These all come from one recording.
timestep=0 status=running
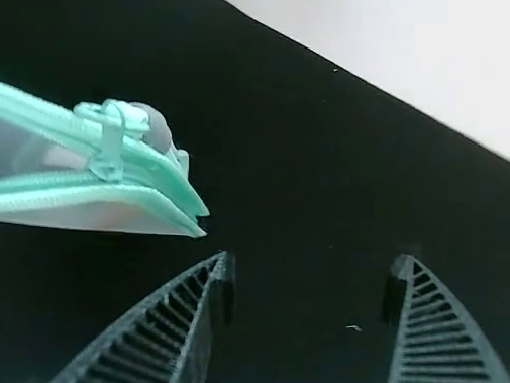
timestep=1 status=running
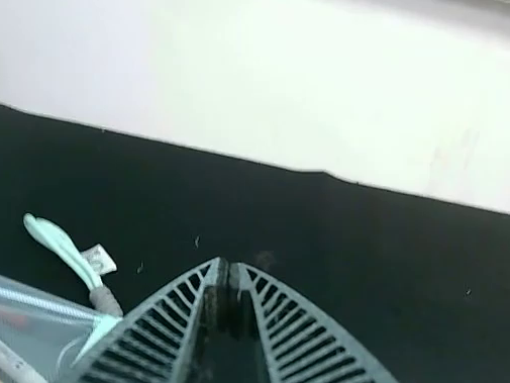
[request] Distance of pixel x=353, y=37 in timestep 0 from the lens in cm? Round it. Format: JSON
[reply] {"value_cm": 45}
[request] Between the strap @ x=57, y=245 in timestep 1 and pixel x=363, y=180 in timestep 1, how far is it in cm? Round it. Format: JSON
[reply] {"value_cm": 42}
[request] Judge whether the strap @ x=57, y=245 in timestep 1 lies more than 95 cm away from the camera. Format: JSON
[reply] {"value": false}
